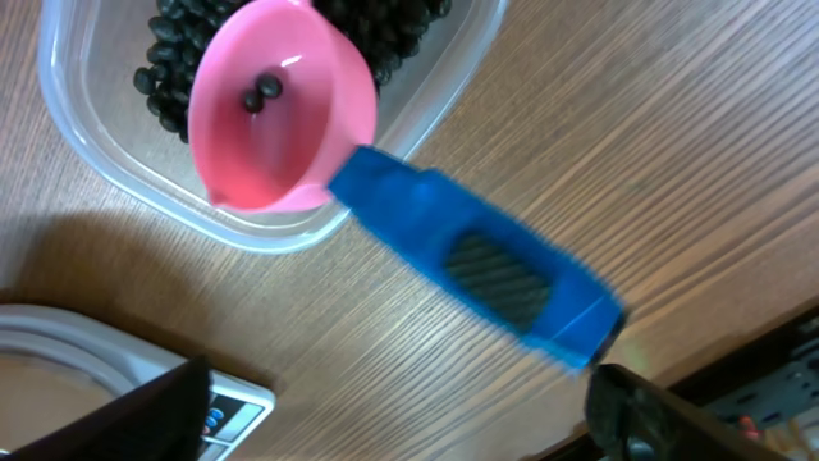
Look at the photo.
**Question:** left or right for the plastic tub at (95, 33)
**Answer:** left

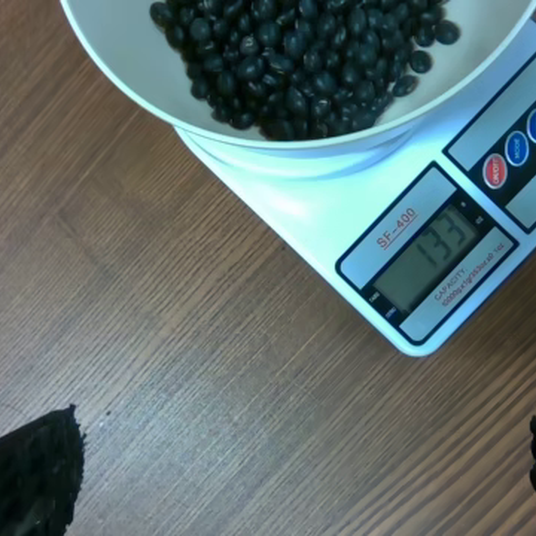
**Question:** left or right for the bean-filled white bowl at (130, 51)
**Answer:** left

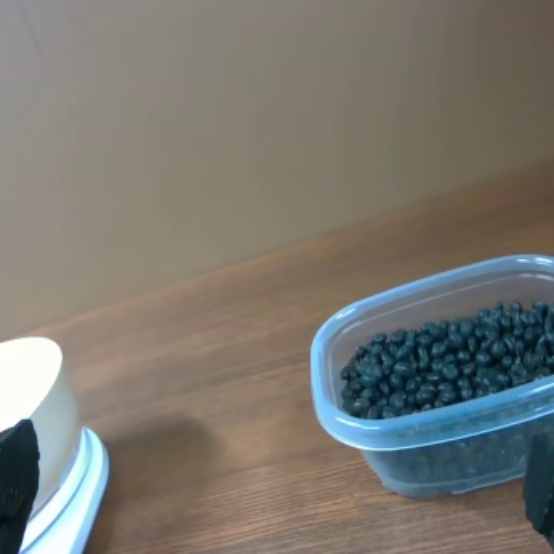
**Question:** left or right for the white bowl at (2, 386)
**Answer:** left

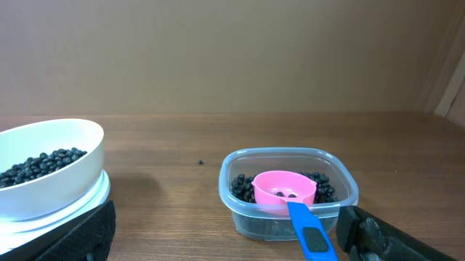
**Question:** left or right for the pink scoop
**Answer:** right

